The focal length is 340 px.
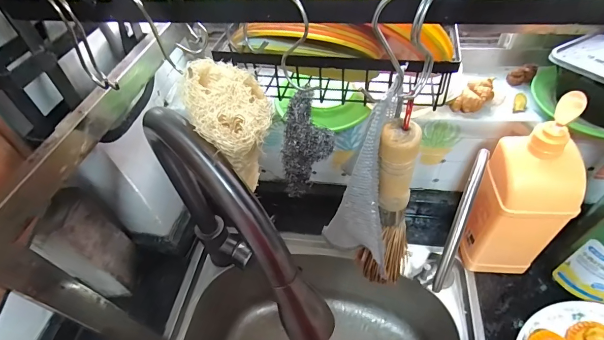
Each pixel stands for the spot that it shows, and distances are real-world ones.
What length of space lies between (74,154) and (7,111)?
0.260ft

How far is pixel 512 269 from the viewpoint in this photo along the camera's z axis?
51.7 centimetres

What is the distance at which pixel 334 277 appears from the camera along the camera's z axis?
2.315 feet

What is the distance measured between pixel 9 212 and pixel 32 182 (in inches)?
1.06

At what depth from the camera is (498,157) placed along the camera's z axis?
0.43m

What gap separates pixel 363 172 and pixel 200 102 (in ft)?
0.44

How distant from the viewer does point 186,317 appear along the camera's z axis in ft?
1.76

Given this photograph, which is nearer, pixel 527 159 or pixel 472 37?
pixel 527 159

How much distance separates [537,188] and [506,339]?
0.22 metres

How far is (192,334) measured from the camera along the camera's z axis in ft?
1.77

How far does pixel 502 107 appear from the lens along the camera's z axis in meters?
0.46

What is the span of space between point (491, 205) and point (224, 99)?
360 mm

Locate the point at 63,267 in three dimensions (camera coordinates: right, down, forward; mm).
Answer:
(-313, 128, 452)

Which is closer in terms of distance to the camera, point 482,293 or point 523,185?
point 523,185

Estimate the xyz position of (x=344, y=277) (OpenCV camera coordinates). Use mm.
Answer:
(86, 221, 705)

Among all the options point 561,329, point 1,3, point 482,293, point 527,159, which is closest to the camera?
point 1,3

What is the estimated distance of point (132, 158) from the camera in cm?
45.6

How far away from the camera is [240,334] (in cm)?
67.8

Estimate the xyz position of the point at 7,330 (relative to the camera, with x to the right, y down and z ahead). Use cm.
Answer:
(-37.8, 20.6, 44.2)

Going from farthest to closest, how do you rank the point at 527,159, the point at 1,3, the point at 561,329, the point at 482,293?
the point at 482,293, the point at 561,329, the point at 527,159, the point at 1,3

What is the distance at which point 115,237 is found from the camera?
518 millimetres

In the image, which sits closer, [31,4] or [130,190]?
[31,4]

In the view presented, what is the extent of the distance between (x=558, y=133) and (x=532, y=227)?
127mm
